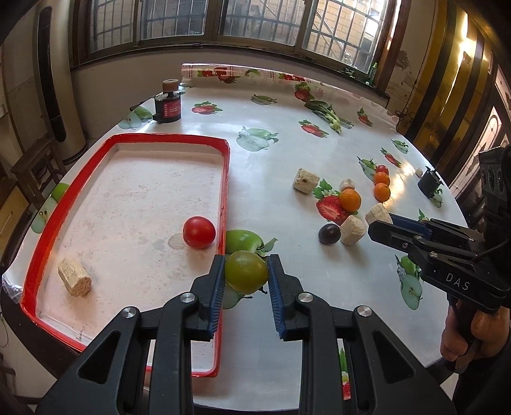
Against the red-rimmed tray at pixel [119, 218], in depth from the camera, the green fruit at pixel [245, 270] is closer.
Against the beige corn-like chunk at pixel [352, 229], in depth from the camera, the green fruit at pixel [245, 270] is closer.
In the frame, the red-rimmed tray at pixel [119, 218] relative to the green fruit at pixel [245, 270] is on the left.
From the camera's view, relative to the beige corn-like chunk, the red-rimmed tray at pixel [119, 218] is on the left.
